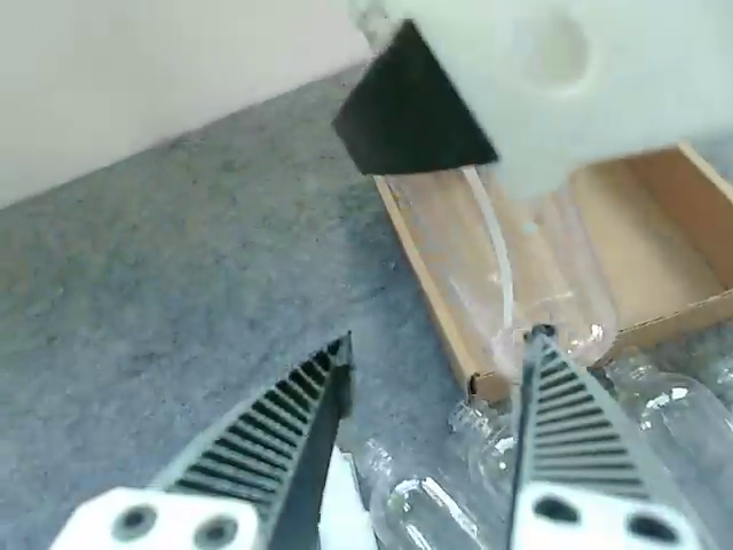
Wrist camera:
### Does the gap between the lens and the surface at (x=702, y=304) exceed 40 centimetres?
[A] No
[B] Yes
[A] No

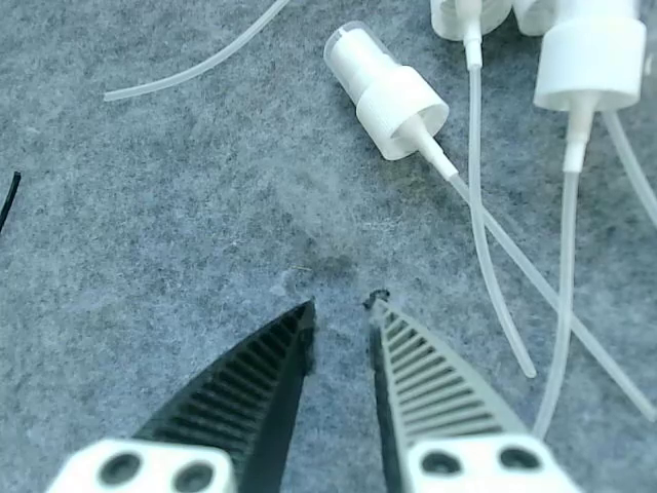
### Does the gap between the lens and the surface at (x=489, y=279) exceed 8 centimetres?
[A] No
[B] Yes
[B] Yes

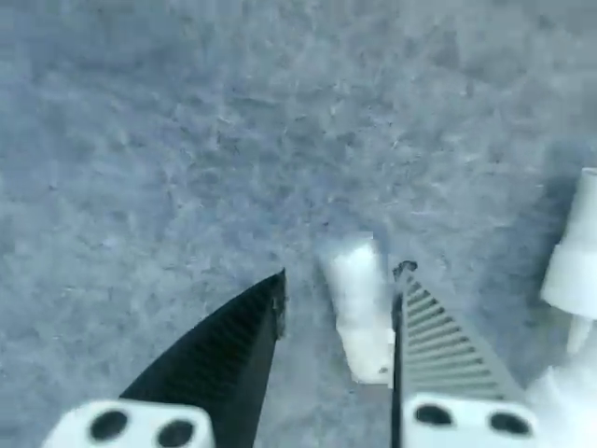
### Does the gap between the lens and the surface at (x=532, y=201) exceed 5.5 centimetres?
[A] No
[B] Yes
[B] Yes

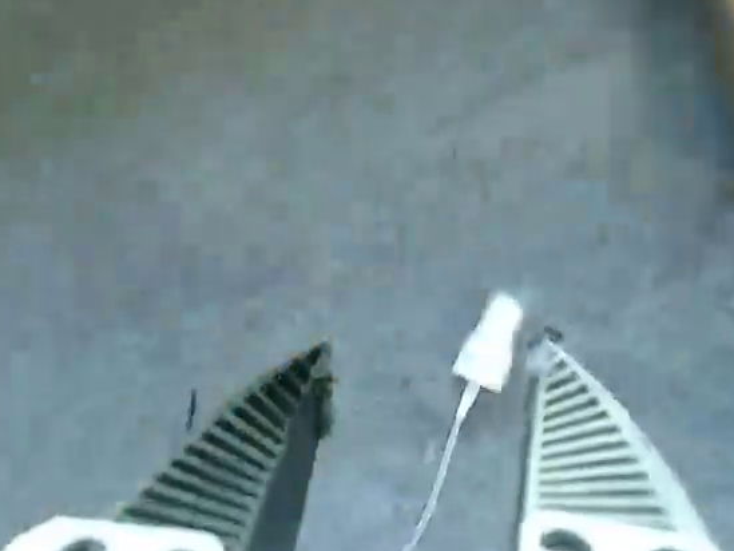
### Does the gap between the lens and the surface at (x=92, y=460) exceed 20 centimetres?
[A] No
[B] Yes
[B] Yes

